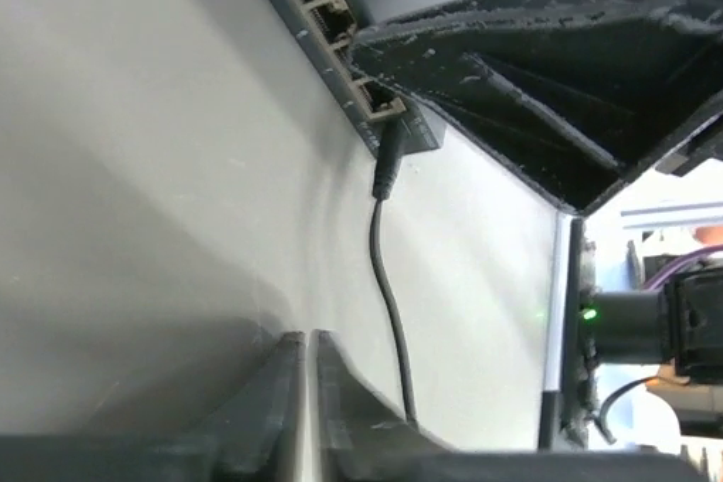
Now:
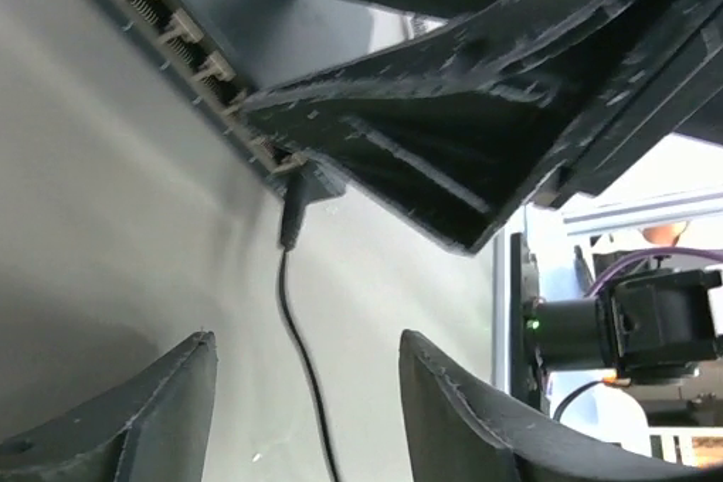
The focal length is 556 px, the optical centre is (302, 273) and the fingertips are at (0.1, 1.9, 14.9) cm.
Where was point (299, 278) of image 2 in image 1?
[385, 232]
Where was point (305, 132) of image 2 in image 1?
[417, 73]
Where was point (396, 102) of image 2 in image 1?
[533, 38]
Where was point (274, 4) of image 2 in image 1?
out of view
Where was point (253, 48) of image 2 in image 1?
out of view
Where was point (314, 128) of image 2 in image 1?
[427, 68]
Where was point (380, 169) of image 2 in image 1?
[493, 118]
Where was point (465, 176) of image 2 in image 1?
[593, 129]
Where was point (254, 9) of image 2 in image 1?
out of view
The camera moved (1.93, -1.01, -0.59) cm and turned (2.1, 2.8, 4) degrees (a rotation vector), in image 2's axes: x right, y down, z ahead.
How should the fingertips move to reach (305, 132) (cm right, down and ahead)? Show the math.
Match in image 1: (417, 73)
Lens distortion: small
With the camera's turn undone = (417, 73) rotated by (-2.1, -2.8, -4) degrees = (375, 91)
Shift in x = 375 - 305 = 70 px
Pixels from centre = 375 - 302 = 73 px
Depth = (focal length * move right - pixels from centre * move ahead) / shift = (556 * 1.93 - 73 * (-0.59)) / 70 = (1073.08 - (-43.07)) / 70 = 1116.15 / 70 = 15.9 cm
Right of the camera = (x - centre x) * depth / focal length = (305 - 302) * 15.9 / 556 = 0.1 cm
Down from the camera = (y - centre y) * depth / focal length = (132 - 273) * 15.9 / 556 = -4.0 cm
Offset = (right, down, depth) - fingertips = (0.1, -4.0, 15.9) - (0.1, 1.9, 14.9) = (0.0, -5.9, 1.0) cm
Would closing now pinch that exact spot? no
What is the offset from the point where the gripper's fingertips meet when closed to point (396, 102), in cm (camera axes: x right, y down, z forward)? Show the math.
Match in image 1: (533, 38)
Lens distortion: small
With the camera's turn undone = (533, 38) rotated by (-2.1, -2.8, -4) degrees = (483, 52)
Shift in x = 483 - 396 = 87 px
Pixels from centre = 483 - 302 = 181 px
Depth = (focal length * move right - pixels from centre * move ahead) / shift = (556 * 1.93 - 181 * (-0.59)) / 87 = (1073.08 - (-106.79)) / 87 = 1179.87 / 87 = 13.6 cm
Right of the camera = (x - centre x) * depth / focal length = (396 - 302) * 13.6 / 556 = 2.3 cm
Down from the camera = (y - centre y) * depth / focal length = (102 - 273) * 13.6 / 556 = -4.2 cm
Offset = (right, down, depth) - fingertips = (2.3, -4.2, 13.6) - (0.1, 1.9, 14.9) = (2.2, -6.1, -1.3) cm
Would closing now pinch that exact spot? no
